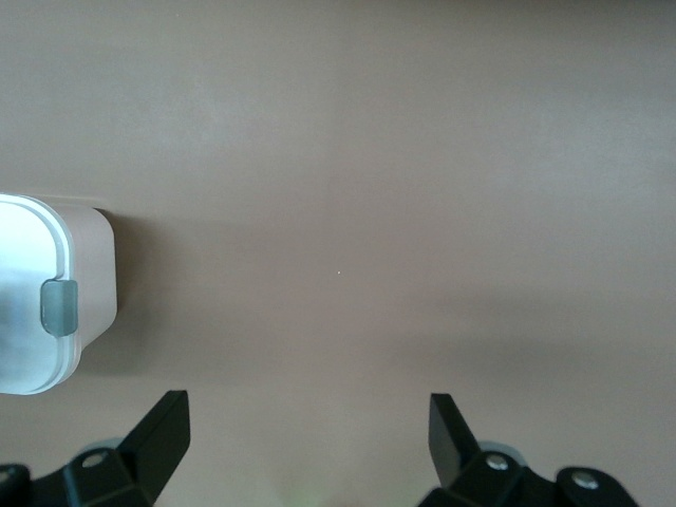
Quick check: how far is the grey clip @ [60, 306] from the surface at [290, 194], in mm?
roughly 314mm

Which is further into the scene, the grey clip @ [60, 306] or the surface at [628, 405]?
That would be the surface at [628, 405].

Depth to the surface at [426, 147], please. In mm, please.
Roughly 576mm.

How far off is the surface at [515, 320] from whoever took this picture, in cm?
Somewhere near 61.7cm.

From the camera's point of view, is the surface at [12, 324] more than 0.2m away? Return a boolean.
True

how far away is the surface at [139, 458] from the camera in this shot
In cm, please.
That's 11.5cm.

